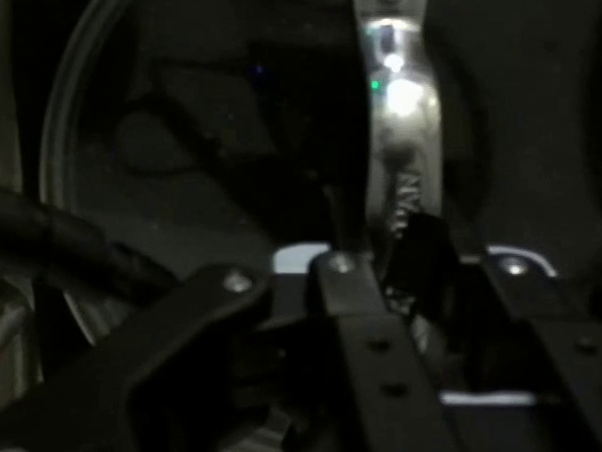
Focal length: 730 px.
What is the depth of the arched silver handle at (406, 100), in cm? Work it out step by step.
Real size ≈ 1.7 cm
Opposite edges: (368, 103), (440, 98)
Apparent size = √((440 − 368)² + (103 − 98)²) = 72 px
Depth = focal length × real size ÷ apparent size = 730 × 1.7 ÷ 72 = 17.2 cm
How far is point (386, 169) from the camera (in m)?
0.166
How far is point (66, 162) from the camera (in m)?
0.201
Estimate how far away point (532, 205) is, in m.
0.203
